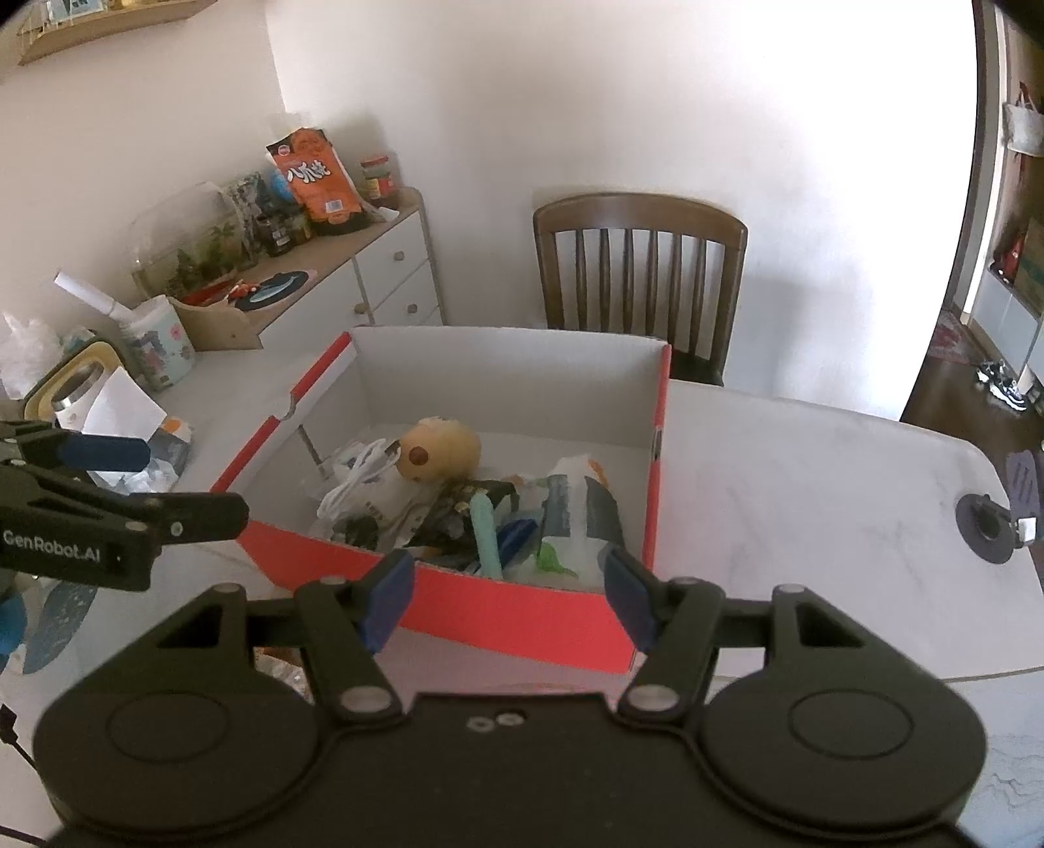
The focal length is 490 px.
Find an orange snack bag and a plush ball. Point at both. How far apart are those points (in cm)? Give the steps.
Orange snack bag: at (306, 160), depth ≈ 80.8 cm
Plush ball: at (440, 449), depth ≈ 34.2 cm
Offset in the image plane ≈ 69.7 cm
Depth offset = 80.8 - 34.2 = 46.6 cm
Distance = √(offset in the image plane² + depth offset²) = √(69.7² + 46.6²) = 83.8 cm
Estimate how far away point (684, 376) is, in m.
1.006
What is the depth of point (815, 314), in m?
0.945
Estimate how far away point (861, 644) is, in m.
0.061
